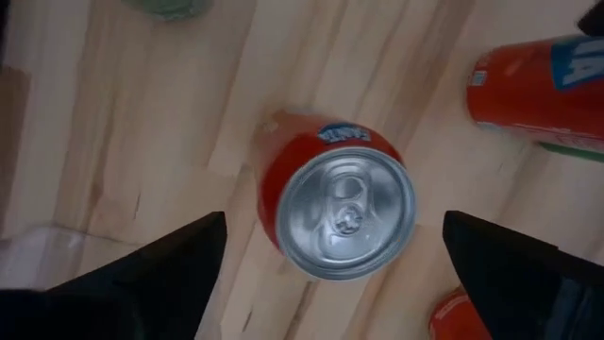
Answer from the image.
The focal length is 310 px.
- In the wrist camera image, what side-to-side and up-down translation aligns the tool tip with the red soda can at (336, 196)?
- right 0.1 inches; up 0.4 inches
